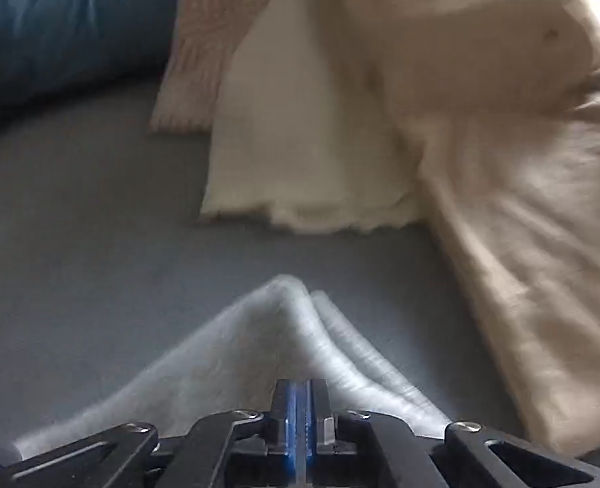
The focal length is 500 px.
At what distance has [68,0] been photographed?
515 mm

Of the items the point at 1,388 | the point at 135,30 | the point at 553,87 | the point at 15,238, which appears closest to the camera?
the point at 1,388

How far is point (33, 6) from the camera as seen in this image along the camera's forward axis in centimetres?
50.2

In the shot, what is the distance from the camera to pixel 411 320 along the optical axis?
9.95 inches

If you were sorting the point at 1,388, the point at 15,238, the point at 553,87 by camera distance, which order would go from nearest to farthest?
the point at 1,388, the point at 553,87, the point at 15,238

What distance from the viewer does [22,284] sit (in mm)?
305

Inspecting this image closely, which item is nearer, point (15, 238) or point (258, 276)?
point (258, 276)

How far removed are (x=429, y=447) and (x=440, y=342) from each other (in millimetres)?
162

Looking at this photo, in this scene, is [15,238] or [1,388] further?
[15,238]

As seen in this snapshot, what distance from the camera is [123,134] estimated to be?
0.459m

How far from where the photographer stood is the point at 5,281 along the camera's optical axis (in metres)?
0.311

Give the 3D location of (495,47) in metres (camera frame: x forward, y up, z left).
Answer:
(0.305, 0.136, -0.133)

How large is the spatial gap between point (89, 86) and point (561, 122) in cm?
55.6

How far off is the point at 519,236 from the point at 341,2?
213mm

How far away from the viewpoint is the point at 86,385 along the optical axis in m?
0.236

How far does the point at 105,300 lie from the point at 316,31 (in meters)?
0.253

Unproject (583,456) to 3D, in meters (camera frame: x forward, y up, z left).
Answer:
(0.182, -0.094, -0.128)

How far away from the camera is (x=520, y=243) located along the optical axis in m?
0.229

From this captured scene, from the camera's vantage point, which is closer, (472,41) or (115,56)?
(472,41)

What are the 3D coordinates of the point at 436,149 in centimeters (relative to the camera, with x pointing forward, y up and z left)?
(30.3, 6.0, -8.6)

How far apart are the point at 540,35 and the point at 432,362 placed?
0.236 m

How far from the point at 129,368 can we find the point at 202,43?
0.364m

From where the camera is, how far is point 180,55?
49.4 centimetres
